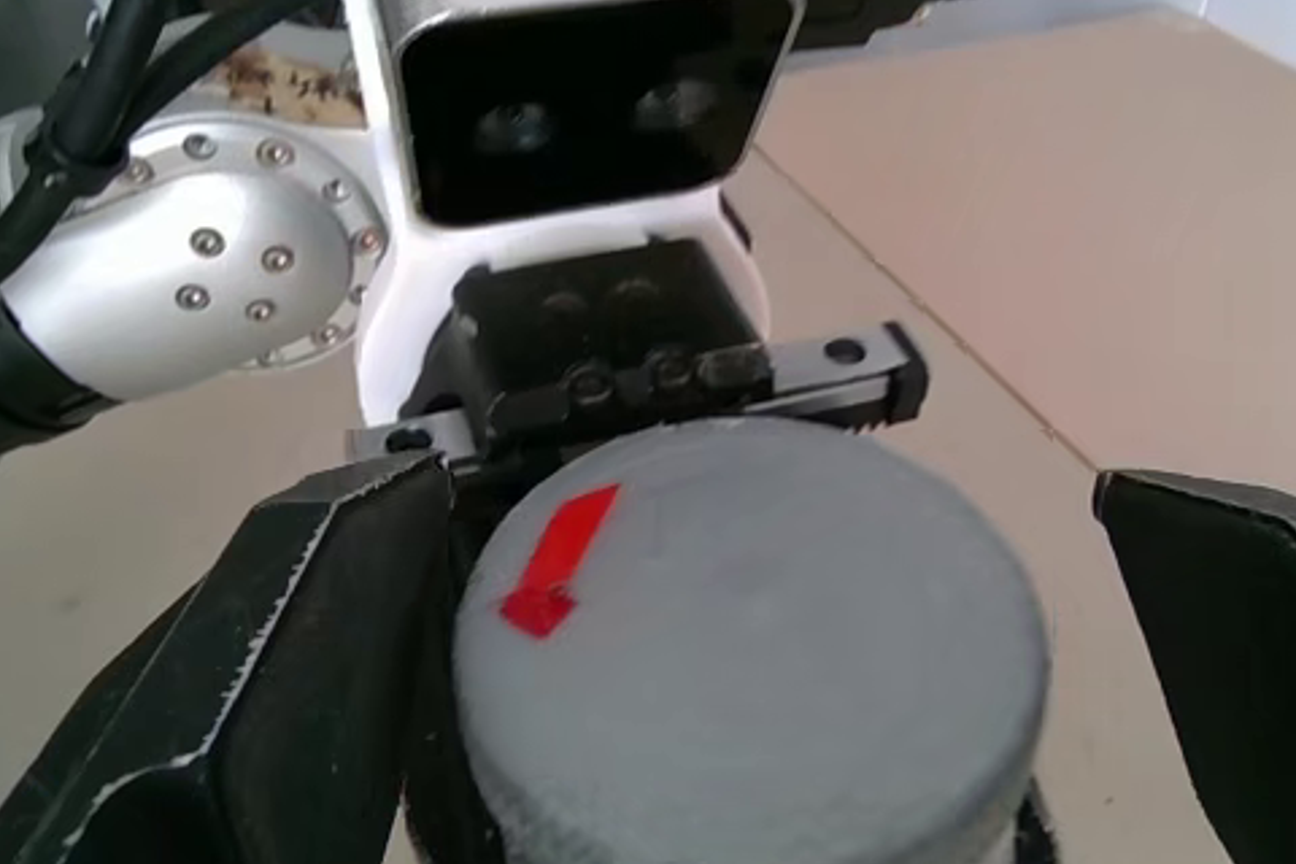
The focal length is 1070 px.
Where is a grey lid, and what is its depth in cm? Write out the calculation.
Location: (770, 735)
Edges: (461, 616), (1035, 735)
Span in pixels = √((1035 − 461)² + (735 − 616)²) = 586 px
Real span ≈ 4.6 cm
Depth = focal length × real span ÷ span in pixels = 1070 × 4.6 ÷ 586 = 8.4 cm
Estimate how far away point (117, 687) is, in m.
0.061
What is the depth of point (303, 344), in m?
0.218
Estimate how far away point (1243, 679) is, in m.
0.078
